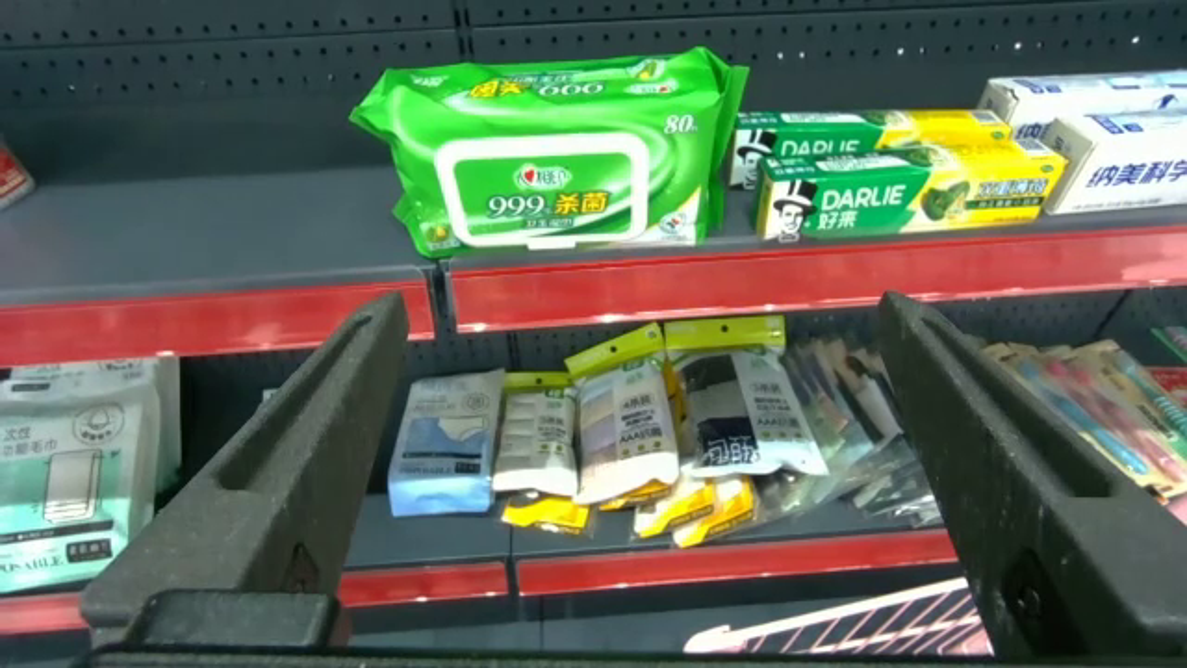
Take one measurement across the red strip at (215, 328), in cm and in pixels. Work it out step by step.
True span: about 4.0 cm
Opposite edges: (213, 293), (217, 354)
Apparent span = sqrt((217 - 213)^2 + (354 - 293)^2) = 61 px
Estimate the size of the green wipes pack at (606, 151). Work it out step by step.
True span: about 18.2 cm
Opposite edges: (397, 165), (728, 144)
Apparent span = sqrt((728 - 397)^2 + (165 - 144)^2) = 332 px
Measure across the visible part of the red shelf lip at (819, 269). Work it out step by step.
True span: about 4.0 cm
Opposite edges: (818, 248), (822, 307)
Apparent span = sqrt((822 - 818)^2 + (307 - 248)^2) = 59 px
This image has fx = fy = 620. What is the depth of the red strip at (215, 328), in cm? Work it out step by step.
Distance = focal length * true span / apparent span = 620 * 4.0 / 61 = 40.7 cm
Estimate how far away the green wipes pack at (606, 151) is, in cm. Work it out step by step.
Distance = focal length * true span / apparent span = 620 * 18.2 / 332 = 34.0 cm
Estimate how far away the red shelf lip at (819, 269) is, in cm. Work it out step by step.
Distance = focal length * true span / apparent span = 620 * 4.0 / 59 = 42.0 cm
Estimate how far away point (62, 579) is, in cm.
64.6
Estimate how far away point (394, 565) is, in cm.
68.7
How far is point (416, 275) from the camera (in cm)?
38.2
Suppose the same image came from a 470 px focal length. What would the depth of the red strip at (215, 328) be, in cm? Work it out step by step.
Distance = focal length * true span / apparent span = 470 * 4.0 / 61 = 30.8 cm
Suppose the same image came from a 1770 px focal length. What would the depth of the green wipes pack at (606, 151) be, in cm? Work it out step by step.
Distance = focal length * true span / apparent span = 1770 * 18.2 / 332 = 97.0 cm
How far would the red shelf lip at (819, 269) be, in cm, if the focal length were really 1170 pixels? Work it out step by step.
Distance = focal length * true span / apparent span = 1170 * 4.0 / 59 = 79.3 cm
